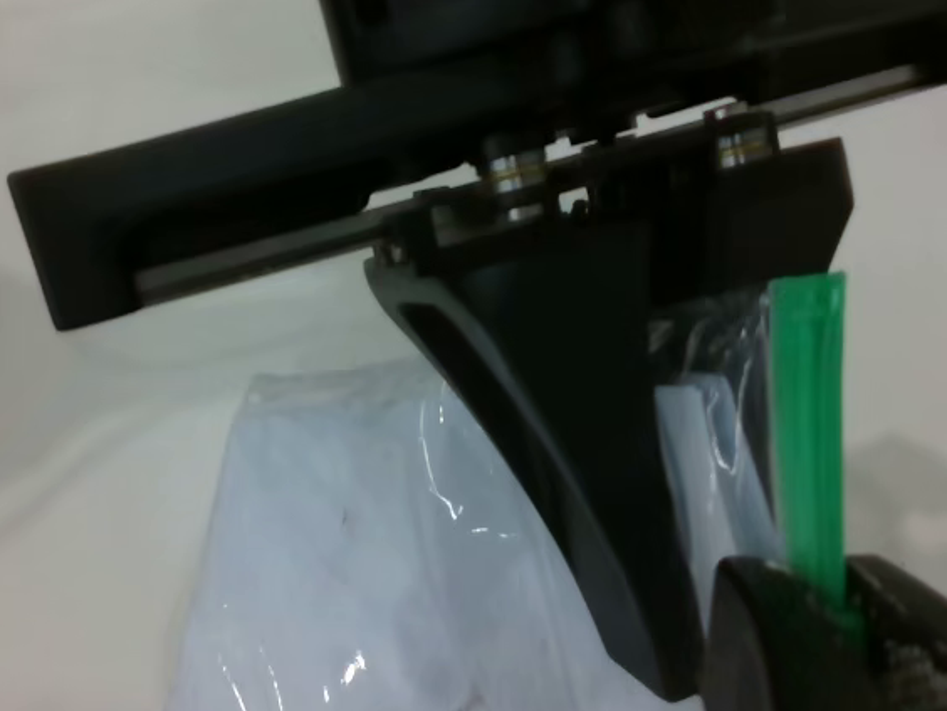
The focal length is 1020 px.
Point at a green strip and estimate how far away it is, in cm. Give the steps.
Pixel: (810, 427)
Edge pixels: (806, 276), (806, 577)
Apparent size = 577 - 276 = 301 px
Real size ≈ 3.4 cm
Distance from the camera = focal length × real size / apparent size = 1020 × 3.4 / 301 = 11.5 cm
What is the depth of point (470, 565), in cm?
30.7
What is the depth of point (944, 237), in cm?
32.4
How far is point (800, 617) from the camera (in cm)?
10.7
